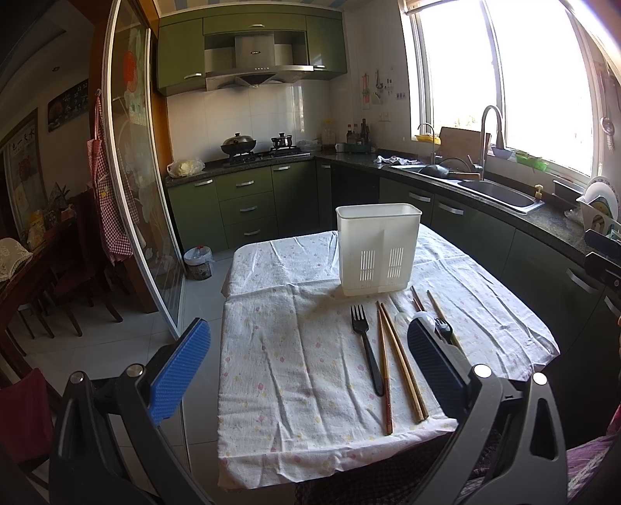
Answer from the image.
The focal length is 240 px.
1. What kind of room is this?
It is a kitchen with green cabinets and a dark countertop.
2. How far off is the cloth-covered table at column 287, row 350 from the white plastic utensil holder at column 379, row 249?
22.0 centimeters
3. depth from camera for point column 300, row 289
46.7 centimeters
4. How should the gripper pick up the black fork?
Grip it by the handle
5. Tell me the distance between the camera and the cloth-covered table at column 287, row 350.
34.0 centimeters
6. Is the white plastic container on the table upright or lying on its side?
The white container is standing upright.
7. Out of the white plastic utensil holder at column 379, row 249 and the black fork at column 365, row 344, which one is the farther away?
the white plastic utensil holder
